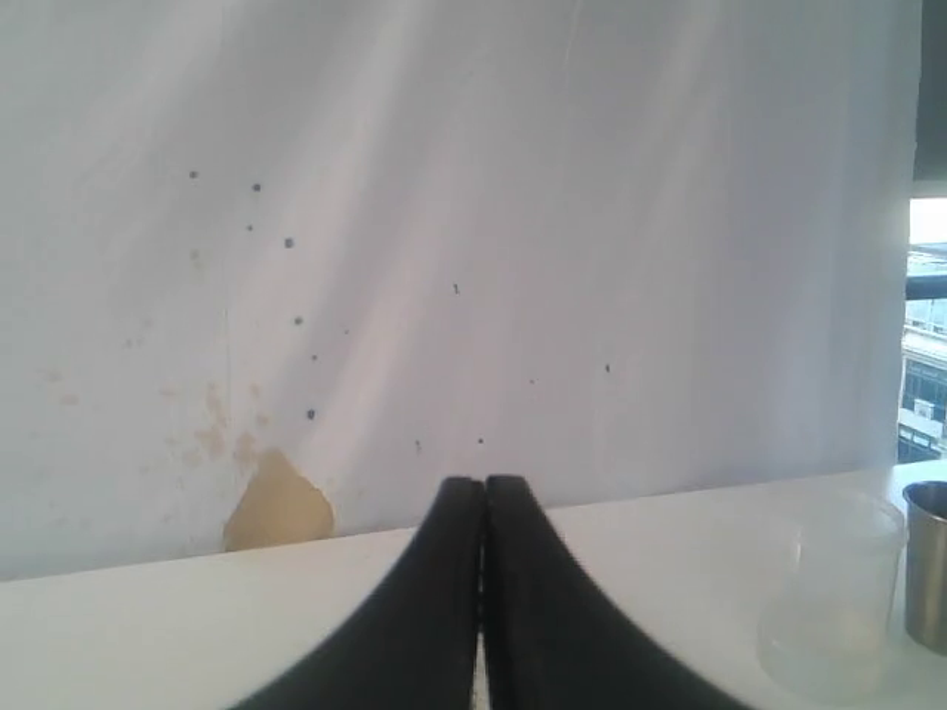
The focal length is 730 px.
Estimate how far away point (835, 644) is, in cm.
54.3
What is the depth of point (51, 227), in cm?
70.0
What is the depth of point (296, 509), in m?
0.803
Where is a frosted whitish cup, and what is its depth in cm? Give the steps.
Location: (833, 596)
Edge pixels: (785, 587), (891, 608)
Size in the image = sqrt((891 - 785)**2 + (608 - 587)**2) = 108 px
Physical size ~ 7.7 cm
Depth = focal length * physical size / size in the image = 730 * 7.7 / 108 = 52.0 cm
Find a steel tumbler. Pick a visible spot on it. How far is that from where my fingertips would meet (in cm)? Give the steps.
Where the fingertips would meet: at (482, 516), depth ~ 12.0 cm
Steel tumbler: at (929, 565), depth ~ 58.8 cm
Ahead = object depth - fingertip depth = 58.8 - 12.0 = 46.8 cm
Right of the fingertips ~ 36.5 cm
Down from the fingertips ~ 16.3 cm
Straight-line distance = sqrt(ahead**2 + right**2 + down**2) = sqrt(46.8**2 + 36.5**2 + 16.3**2) = 61.5 cm
